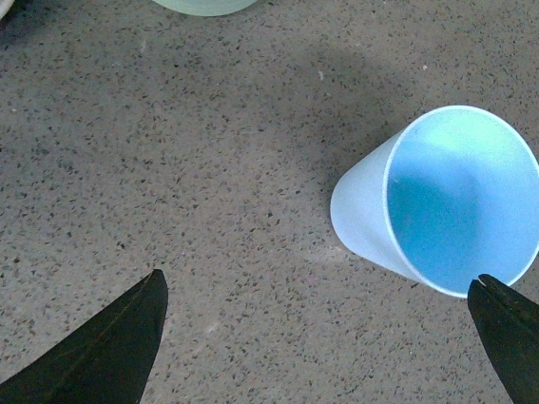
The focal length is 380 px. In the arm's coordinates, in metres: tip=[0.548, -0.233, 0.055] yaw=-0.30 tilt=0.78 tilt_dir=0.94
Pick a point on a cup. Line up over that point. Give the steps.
Cup: pixel (445, 205)
Spot straight below the gripper: (231, 283)
Gap right in the image ≈ 0.105 m
Gap up in the image ≈ 0.043 m
Image right, in the arm's axes = (cos(yaw), sin(yaw)) = (cos(-0.30), sin(-0.30)) = (0.955, -0.296)
Image up, in the arm's axes = (-sin(yaw), cos(yaw)) = (0.296, 0.955)
Move = gap right × image right + gap up × image up = 0.105 × (0.955, -0.296) + 0.043 × (0.296, 0.955) = (0.113, 0.010) m
New position = tip + move = (0.548, -0.233) + (0.113, 0.010) = (0.661, -0.223) m
Length of the move = √(0.113² + 0.010²) = 0.113 m
Lined up already (within 0.02 m)? 0.113 ≥ 0.02, so no
